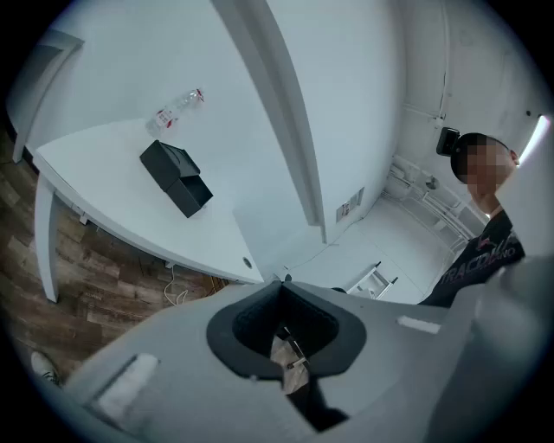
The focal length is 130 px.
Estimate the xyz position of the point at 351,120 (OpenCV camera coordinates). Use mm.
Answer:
(547, -734, 759)

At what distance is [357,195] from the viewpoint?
1607 millimetres

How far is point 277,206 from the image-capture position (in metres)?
1.190

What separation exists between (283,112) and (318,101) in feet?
0.705

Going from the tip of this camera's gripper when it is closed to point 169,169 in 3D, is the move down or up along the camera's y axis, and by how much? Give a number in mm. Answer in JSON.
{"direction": "up", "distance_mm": 199}

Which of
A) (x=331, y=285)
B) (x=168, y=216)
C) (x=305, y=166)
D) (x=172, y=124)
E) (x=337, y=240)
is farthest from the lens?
(x=337, y=240)

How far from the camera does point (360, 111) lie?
0.739m

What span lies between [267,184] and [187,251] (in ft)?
2.564

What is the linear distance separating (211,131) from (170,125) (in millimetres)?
207

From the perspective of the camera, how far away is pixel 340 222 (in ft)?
6.129

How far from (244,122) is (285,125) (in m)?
0.268

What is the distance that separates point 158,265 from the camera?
81.7 cm

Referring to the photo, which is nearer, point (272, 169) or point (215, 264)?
point (215, 264)

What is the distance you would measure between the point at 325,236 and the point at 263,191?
1.358 meters

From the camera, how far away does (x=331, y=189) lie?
1.173 m

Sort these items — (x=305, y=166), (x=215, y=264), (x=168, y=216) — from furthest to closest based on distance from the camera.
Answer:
(x=305, y=166), (x=215, y=264), (x=168, y=216)

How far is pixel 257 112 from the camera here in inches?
23.91

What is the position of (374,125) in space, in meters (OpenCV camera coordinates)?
(0.924, -0.901, 0.914)

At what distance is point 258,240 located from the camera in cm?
136.1

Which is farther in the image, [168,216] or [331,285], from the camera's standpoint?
[331,285]

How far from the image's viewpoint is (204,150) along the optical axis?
0.609 metres

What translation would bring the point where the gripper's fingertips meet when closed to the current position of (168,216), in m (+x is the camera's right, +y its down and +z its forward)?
(-0.303, -0.061, 0.186)

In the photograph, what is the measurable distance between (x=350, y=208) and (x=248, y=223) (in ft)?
4.721

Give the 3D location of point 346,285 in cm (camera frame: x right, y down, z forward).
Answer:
(109.0, 103.6, 179.2)

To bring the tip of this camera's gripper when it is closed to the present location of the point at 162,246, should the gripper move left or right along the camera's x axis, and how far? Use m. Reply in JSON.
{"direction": "left", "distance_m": 0.258}

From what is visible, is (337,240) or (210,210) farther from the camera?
(337,240)

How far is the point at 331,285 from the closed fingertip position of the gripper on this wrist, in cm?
217.0
